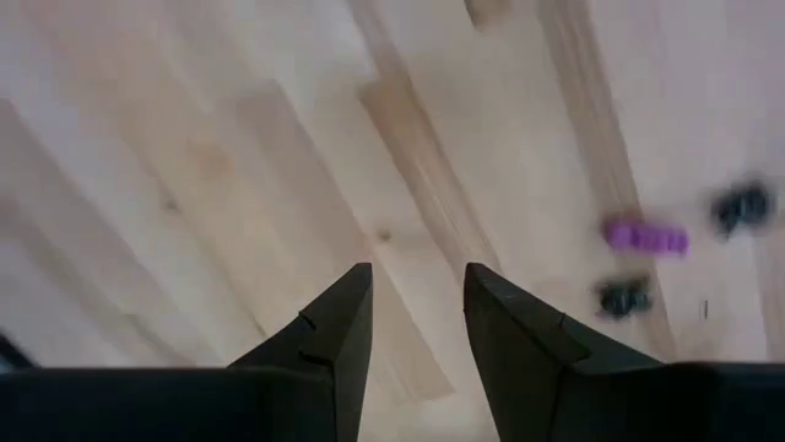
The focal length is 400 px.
1. Nudging the small black trinket at x=626, y=300 so it sits nearer the image's vertical centre line means moving it which way, right or left?
left
2. If the small black trinket at x=626, y=300 slid a bit leftward in the camera's view, would the room between it and the gripper become larger or smaller?
smaller
